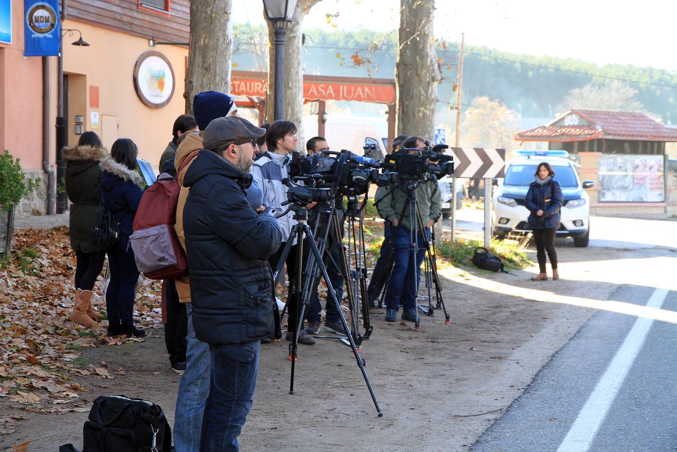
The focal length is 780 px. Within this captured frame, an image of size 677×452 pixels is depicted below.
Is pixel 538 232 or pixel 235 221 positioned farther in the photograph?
pixel 538 232

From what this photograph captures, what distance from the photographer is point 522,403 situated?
5.87m

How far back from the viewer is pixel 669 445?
4.92m

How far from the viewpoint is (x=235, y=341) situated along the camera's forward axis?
3762mm

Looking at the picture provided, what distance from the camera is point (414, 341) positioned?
8258mm

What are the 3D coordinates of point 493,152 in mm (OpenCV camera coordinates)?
(2885, -1363, 14555)

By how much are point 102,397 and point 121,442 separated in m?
0.30

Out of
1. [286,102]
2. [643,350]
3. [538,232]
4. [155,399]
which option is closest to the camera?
[155,399]

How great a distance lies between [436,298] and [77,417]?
6.06m

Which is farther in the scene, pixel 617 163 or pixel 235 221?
pixel 617 163

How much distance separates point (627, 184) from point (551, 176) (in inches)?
935

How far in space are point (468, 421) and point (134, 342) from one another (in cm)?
349

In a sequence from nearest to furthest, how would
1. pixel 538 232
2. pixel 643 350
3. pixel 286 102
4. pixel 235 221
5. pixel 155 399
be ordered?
pixel 235 221
pixel 155 399
pixel 643 350
pixel 538 232
pixel 286 102

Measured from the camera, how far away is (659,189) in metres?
35.2

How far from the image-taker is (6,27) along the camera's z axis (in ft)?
52.5

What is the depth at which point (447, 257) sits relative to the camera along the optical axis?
14.1 meters

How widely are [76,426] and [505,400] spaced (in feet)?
10.3

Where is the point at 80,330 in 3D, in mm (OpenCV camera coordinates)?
(-2590, 1048, 7812)

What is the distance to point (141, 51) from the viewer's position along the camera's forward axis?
20422mm

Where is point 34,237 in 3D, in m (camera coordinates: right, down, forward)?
(-4.83, 0.19, 12.40)

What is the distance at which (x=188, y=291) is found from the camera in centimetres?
440

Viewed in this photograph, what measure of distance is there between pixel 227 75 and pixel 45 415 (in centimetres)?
622

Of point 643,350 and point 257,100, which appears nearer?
point 643,350
